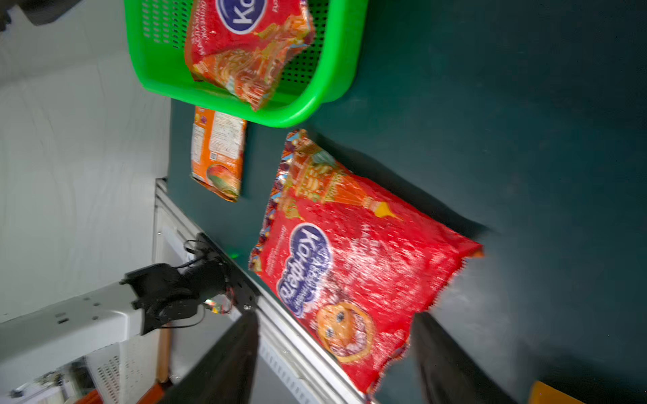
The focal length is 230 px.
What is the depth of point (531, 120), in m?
0.186
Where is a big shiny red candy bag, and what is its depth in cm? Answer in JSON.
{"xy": [353, 258], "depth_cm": 24.0}
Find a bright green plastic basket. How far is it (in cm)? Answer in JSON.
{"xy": [320, 73], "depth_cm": 18.7}
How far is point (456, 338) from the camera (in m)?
0.239
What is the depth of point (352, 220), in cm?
24.0
